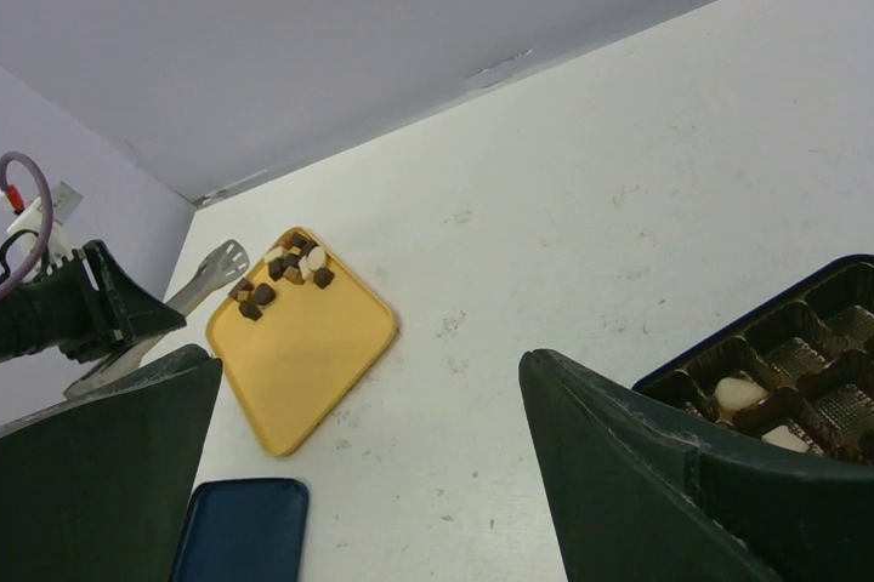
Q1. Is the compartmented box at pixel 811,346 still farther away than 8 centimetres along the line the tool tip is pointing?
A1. yes

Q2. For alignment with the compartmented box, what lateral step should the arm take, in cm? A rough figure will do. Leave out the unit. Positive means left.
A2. -31

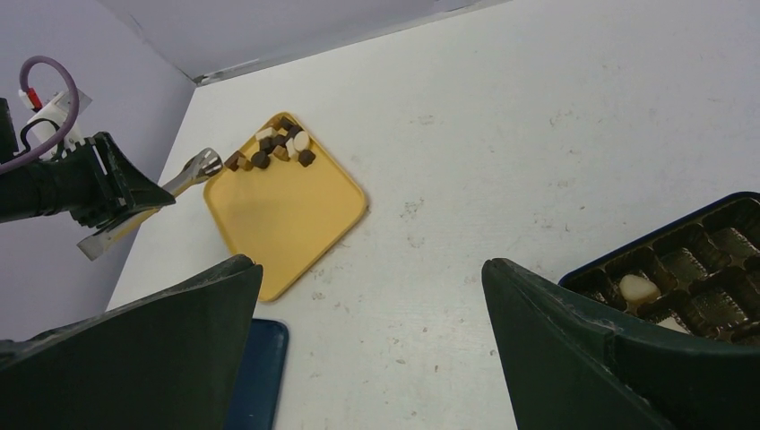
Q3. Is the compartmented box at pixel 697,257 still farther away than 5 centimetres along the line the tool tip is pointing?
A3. yes

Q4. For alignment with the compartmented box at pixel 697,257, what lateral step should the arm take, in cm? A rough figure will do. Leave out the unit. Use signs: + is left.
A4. -30

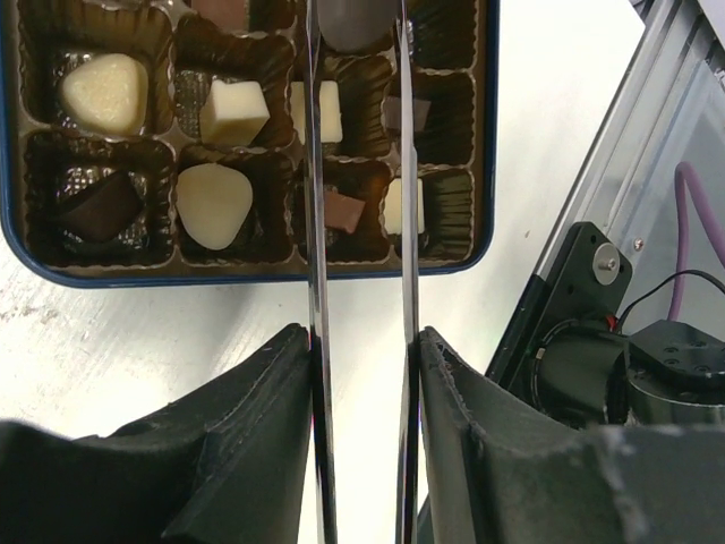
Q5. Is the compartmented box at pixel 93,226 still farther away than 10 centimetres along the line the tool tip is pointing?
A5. no

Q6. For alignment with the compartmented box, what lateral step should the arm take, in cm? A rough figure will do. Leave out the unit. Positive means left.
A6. 9

